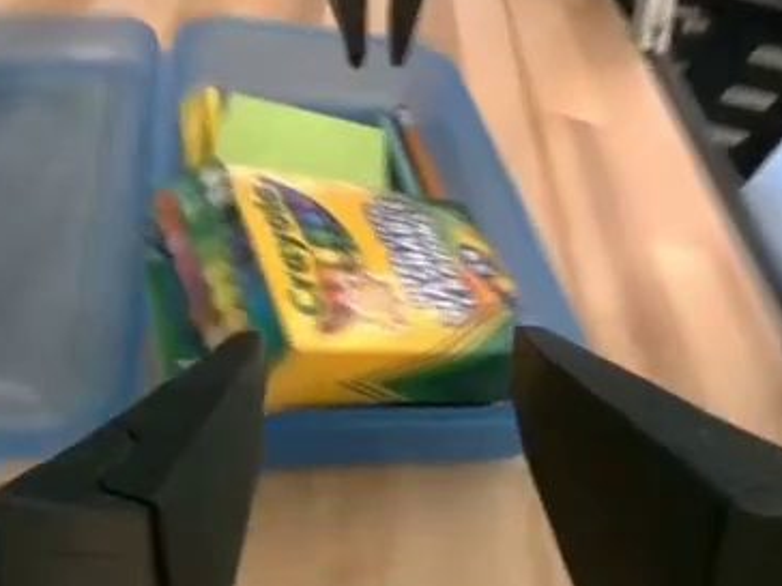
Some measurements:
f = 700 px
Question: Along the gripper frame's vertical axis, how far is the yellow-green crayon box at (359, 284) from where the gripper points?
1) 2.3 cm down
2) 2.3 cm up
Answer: 1

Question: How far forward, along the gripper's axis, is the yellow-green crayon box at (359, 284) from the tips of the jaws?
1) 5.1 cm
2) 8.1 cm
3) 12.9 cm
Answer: 2

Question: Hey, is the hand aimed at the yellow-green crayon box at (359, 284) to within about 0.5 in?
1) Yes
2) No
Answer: 2

